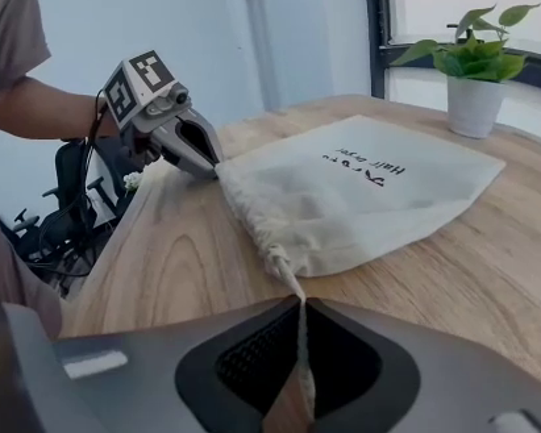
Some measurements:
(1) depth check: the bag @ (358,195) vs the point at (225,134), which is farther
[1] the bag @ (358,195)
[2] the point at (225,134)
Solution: 2
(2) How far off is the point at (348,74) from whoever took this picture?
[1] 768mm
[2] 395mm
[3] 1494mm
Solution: 1
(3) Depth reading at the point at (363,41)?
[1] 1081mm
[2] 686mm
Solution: 2
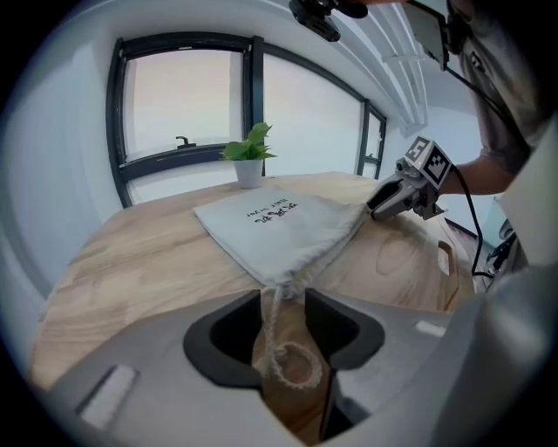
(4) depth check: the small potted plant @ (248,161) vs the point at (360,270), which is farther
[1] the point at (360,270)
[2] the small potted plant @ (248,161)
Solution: 2
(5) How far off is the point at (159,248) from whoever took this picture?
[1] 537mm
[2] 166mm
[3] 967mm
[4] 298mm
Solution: 2
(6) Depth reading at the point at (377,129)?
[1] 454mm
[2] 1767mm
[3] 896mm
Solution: 2
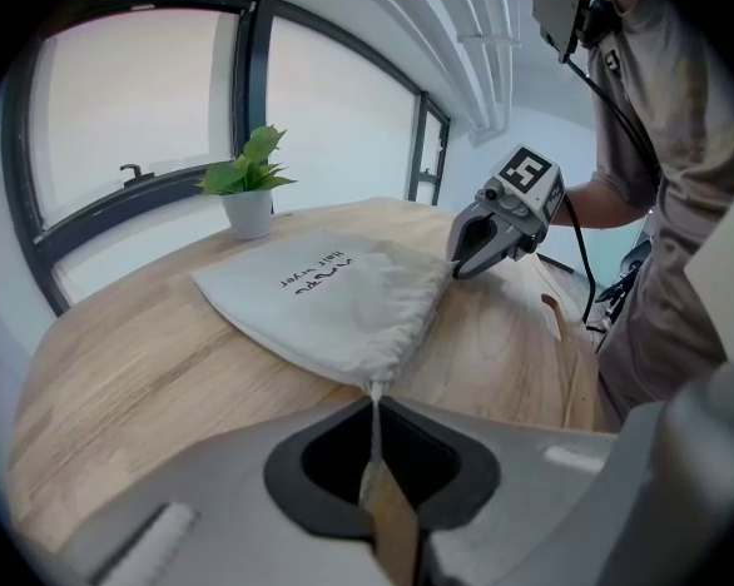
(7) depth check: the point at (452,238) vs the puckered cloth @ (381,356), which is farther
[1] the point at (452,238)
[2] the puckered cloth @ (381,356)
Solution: 1
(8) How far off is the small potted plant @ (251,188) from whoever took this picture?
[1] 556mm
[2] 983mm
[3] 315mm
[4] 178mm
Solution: 3
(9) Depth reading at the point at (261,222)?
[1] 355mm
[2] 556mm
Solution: 1
